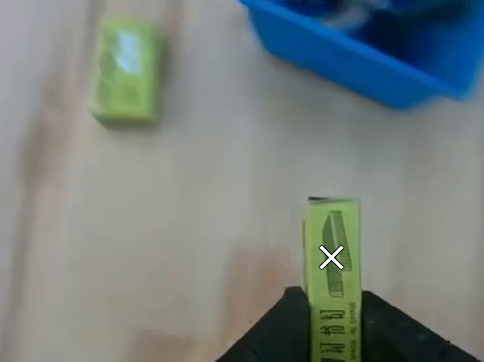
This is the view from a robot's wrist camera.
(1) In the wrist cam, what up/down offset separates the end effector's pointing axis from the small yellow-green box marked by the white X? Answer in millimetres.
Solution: up: 19 mm
